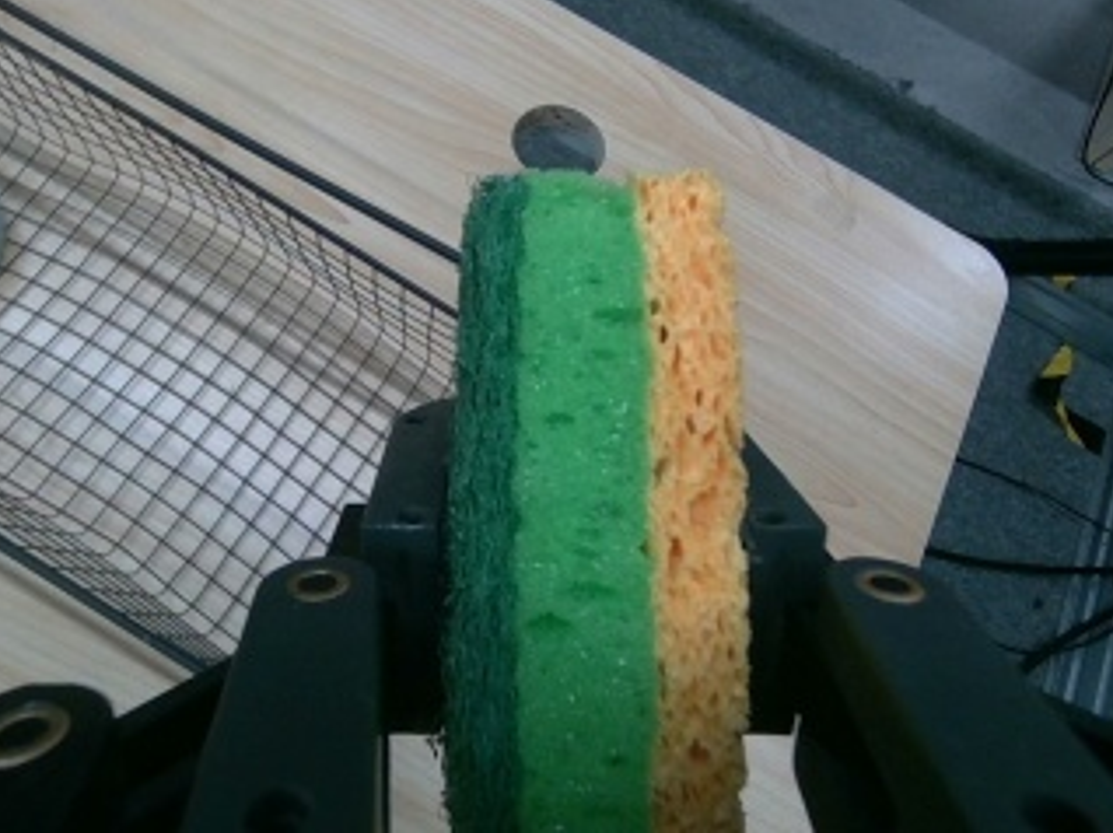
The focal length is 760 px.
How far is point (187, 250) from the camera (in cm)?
34.4
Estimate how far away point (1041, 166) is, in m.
1.228
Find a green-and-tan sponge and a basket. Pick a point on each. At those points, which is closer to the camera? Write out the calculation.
Green-and-tan sponge: pixel (596, 649), depth ≈ 6.4 cm
Basket: pixel (138, 418), depth ≈ 31.6 cm
Compare the depths: 6.4 < 31.6
Answer: green-and-tan sponge
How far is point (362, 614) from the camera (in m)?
0.068
